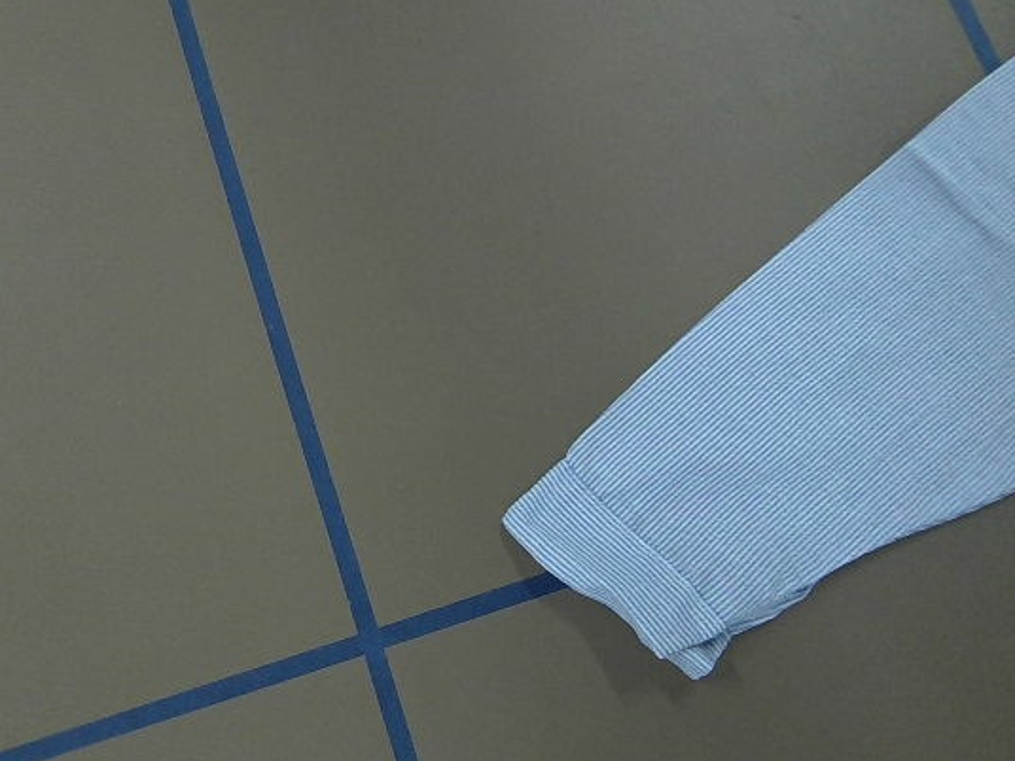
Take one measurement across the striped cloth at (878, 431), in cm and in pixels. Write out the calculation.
Real size ~ 14.9 cm
Endpoints: (748, 282), (953, 517)
Size in pixels = sqrt((953 - 748)**2 + (517 - 282)**2) = 312 px
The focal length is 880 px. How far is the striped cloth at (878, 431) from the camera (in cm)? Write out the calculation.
Depth = focal length * real size / size in pixels = 880 * 14.9 / 312 = 42.0 cm
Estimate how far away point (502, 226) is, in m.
0.459
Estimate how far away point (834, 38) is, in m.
0.470
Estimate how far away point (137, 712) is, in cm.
42.3
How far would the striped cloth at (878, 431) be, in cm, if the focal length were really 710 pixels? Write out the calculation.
Depth = focal length * real size / size in pixels = 710 * 14.9 / 312 = 33.9 cm
